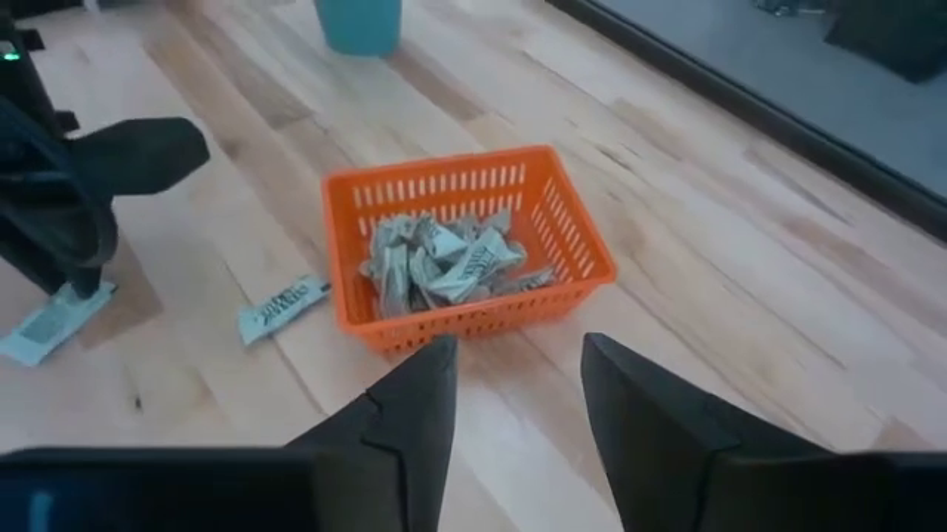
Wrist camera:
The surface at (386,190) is 0.042 meters above the work surface.
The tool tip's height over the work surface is 0.173 meters.
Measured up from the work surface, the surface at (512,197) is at 0.020 meters.
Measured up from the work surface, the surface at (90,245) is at 0.049 meters.
